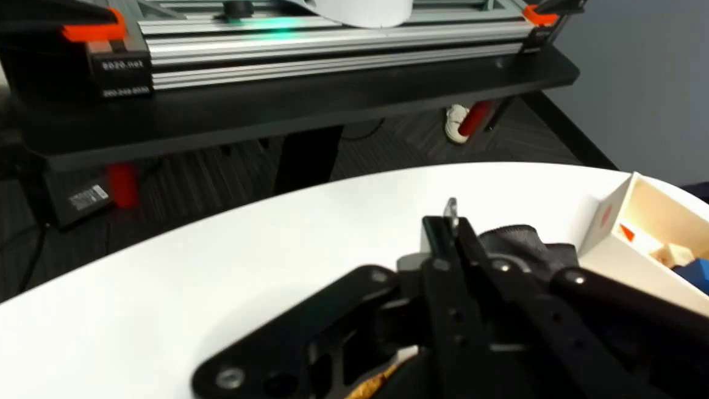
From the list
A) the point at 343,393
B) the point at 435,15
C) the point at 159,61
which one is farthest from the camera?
the point at 435,15

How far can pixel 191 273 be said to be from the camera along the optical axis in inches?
14.41

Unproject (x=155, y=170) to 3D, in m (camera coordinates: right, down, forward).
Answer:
(-0.591, -0.086, 1.342)

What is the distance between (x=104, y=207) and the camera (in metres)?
1.195

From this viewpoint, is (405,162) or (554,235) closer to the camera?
(554,235)

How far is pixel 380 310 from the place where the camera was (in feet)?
0.381

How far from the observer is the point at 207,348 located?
0.333 meters

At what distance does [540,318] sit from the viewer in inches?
3.78

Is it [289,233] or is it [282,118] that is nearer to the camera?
[282,118]

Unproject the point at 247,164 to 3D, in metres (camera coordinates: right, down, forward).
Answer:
(-0.345, -0.113, 1.447)

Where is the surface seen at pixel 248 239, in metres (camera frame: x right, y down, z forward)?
(-0.094, 0.035, 0.399)

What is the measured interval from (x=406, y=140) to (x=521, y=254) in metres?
1.337

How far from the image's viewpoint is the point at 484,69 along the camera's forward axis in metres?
0.512

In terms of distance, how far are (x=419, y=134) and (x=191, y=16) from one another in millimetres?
1438

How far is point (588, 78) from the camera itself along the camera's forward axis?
1.826m

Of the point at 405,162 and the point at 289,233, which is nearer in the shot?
the point at 289,233

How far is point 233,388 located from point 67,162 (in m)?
0.285

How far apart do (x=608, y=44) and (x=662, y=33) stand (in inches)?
7.61

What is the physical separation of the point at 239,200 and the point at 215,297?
1028 millimetres

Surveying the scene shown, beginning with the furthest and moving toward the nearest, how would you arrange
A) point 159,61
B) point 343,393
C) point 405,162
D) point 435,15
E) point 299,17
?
point 405,162 → point 435,15 → point 299,17 → point 159,61 → point 343,393

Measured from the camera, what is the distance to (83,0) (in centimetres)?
34.2

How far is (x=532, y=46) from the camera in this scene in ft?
1.809

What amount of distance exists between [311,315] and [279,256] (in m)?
0.299
